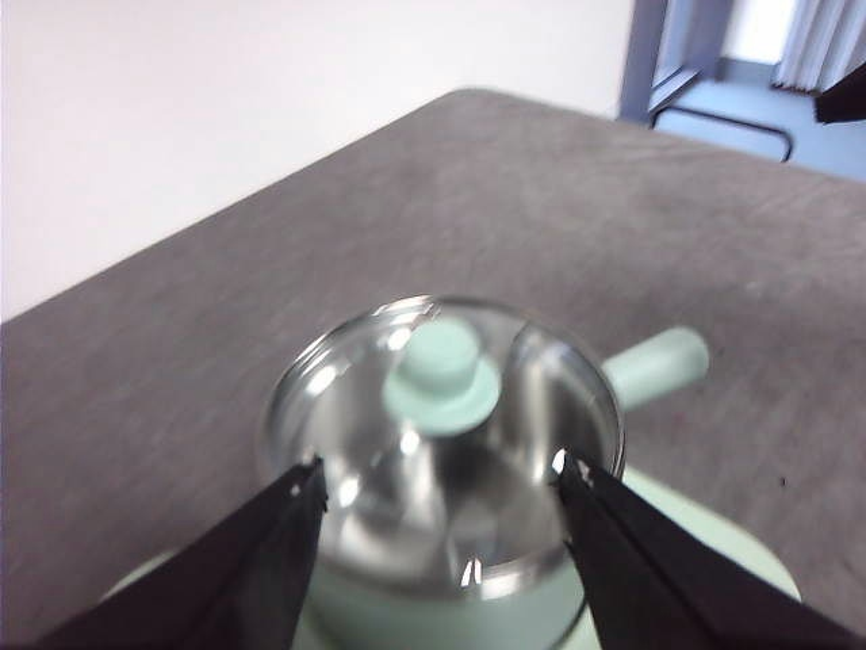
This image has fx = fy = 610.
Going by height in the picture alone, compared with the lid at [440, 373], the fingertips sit lower.
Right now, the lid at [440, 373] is 5 in from the gripper tips.
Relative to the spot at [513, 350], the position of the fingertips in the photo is lower.
